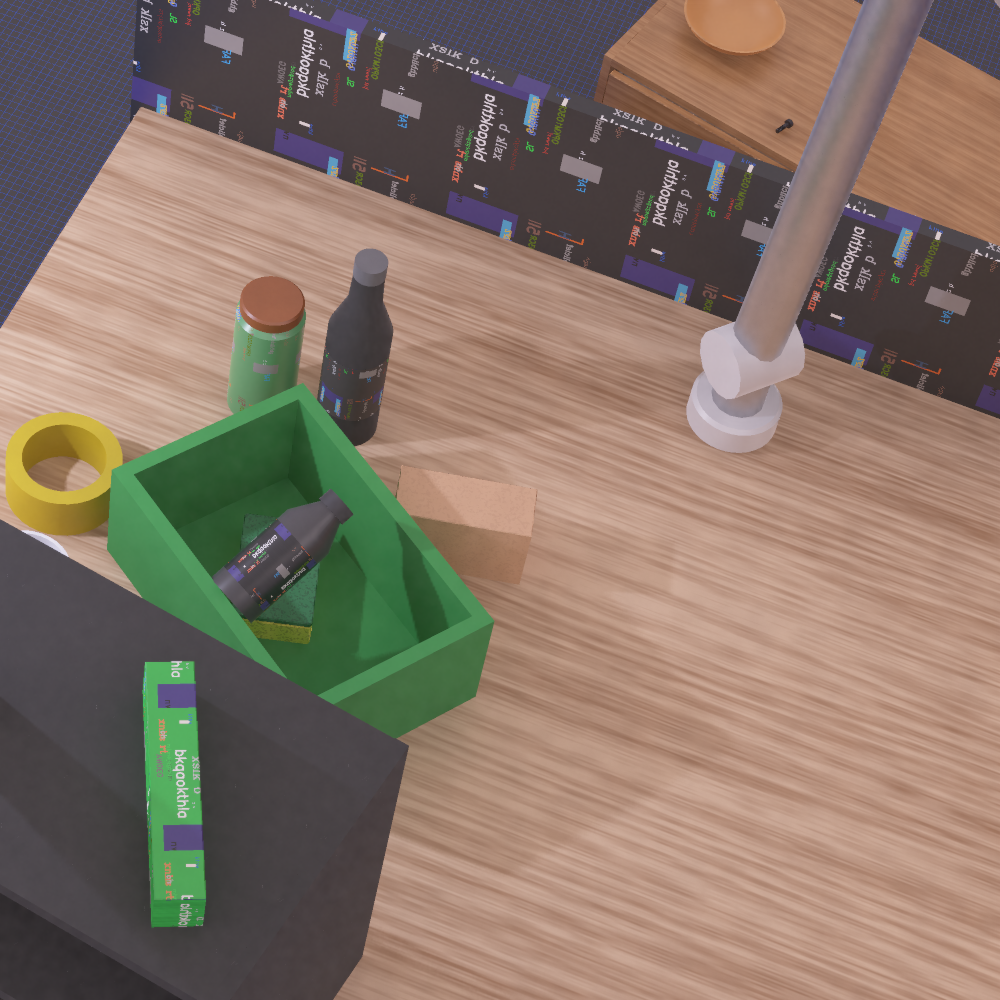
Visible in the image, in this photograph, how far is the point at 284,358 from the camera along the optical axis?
263.9 centimetres

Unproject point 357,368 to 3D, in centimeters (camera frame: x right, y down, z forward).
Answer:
(-13.0, -12.0, 262.7)

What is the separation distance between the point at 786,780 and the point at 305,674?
43.8cm

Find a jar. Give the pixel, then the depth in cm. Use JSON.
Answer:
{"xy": [266, 341], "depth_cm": 261.4}

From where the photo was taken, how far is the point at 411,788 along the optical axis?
2.51 m

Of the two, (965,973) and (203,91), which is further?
(203,91)

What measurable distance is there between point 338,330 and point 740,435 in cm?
41.4

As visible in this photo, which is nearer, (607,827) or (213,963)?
(213,963)

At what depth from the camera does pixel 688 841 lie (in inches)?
98.97

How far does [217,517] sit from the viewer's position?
2.65 metres

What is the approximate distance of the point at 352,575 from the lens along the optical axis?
2.63m

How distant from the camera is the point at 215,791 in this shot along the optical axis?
6.863 feet

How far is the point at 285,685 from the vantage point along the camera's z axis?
215.5 centimetres

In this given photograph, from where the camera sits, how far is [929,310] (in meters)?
2.78

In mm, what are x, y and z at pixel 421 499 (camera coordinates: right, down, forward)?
(-71, 0, 2599)

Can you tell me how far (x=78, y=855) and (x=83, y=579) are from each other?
9.39 inches

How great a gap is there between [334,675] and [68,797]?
51.9 centimetres
